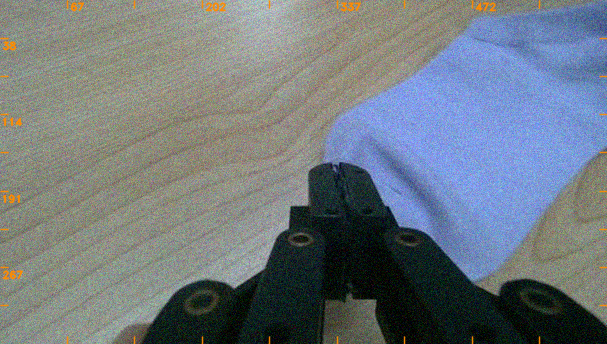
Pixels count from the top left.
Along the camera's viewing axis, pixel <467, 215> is 10 cm out.
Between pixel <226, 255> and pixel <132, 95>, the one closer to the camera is pixel <226, 255>.
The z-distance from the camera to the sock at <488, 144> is 12 cm.
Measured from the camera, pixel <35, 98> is 13 cm away.
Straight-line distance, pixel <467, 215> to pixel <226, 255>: 8 cm.
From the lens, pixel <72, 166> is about 12 cm away.
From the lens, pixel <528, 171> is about 12 cm away.
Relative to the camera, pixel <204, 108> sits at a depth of 14 cm.
